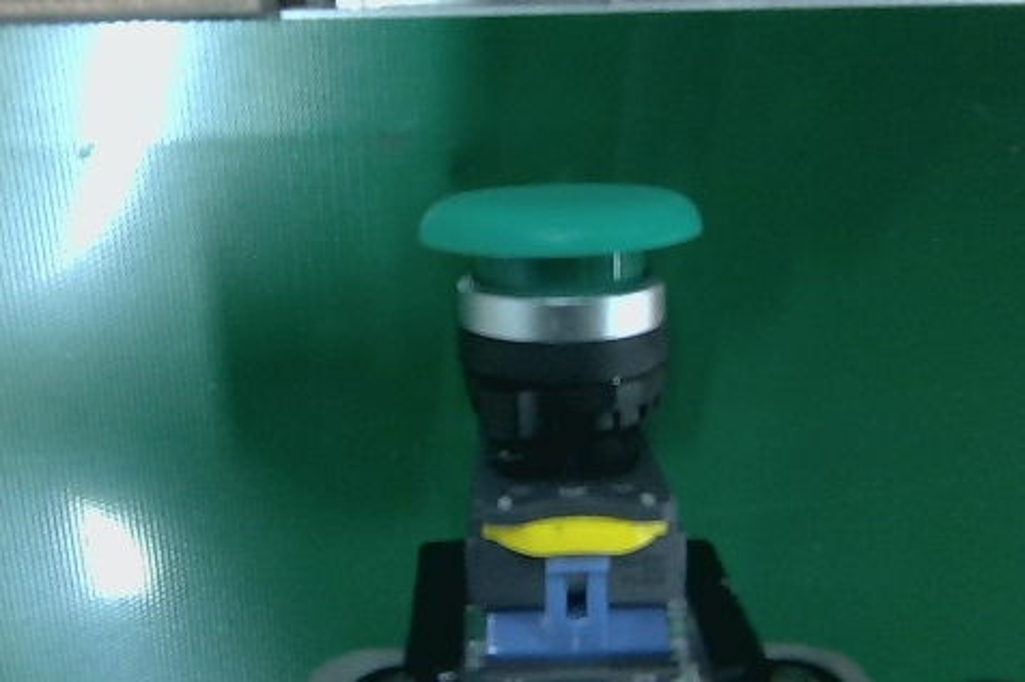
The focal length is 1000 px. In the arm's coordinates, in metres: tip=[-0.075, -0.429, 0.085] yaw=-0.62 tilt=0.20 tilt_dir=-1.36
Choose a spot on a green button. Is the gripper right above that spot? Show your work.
Green button: pixel (545, 220)
Going straight down, the gripper lands at: (563, 602)
Gap right in the picture ≈ -0.004 m
Gap up in the picture ≈ 0.065 m
Picture right, in the arm's axes = (cos(yaw), sin(yaw)) = (cos(-0.62), sin(-0.62)) = (0.814, -0.581)
Picture up, in the arm's axes = (-sin(yaw), cos(yaw)) = (0.581, 0.814)
Move = gap right × picture right + gap up × picture up = -0.004 × (0.814, -0.581) + 0.065 × (0.581, 0.814) = (0.035, 0.055) m
Goal = tip + move = (-0.075, -0.429) + (0.035, 0.055) = (-0.040, -0.374) m
Distance to move = √(0.035² + 0.055²) = 0.065 m
Lined up (within 0.02 m)? 0.065 ≥ 0.02, so no
